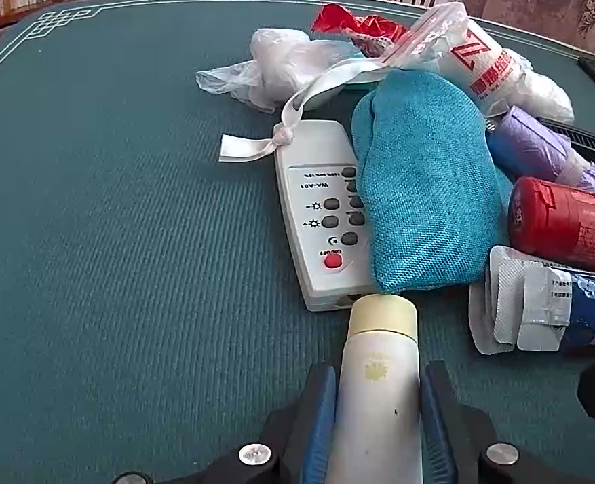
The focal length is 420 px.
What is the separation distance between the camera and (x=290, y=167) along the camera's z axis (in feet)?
0.60

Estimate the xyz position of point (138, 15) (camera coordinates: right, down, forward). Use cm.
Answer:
(-16.2, -21.5, 33.9)

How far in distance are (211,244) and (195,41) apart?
0.21 meters

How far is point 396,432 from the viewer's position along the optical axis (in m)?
0.11

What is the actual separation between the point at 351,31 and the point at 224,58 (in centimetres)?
11.2

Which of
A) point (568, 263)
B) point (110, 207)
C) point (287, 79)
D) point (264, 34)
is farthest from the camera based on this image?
point (264, 34)

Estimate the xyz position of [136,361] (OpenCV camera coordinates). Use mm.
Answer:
(-58, 40, 135)

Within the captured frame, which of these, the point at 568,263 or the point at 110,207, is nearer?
the point at 568,263

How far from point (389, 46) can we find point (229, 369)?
6.77 inches

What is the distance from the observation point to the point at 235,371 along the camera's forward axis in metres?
0.14

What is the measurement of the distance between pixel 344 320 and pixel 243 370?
4.2 cm

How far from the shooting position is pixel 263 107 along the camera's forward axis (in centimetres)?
23.0

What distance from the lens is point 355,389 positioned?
0.12 m

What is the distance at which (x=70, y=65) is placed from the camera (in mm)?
274

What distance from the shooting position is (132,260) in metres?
0.16

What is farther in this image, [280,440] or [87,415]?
[87,415]

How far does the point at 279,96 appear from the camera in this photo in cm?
22.0

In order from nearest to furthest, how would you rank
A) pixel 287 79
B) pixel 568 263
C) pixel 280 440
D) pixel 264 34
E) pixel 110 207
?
pixel 280 440 < pixel 568 263 < pixel 110 207 < pixel 287 79 < pixel 264 34

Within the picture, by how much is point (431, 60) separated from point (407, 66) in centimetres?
1.2

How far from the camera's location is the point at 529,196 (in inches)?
5.73

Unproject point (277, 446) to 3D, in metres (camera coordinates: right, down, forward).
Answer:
(-0.006, 0.045, 0.085)

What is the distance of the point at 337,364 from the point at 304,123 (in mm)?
120

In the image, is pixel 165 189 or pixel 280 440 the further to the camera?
pixel 165 189
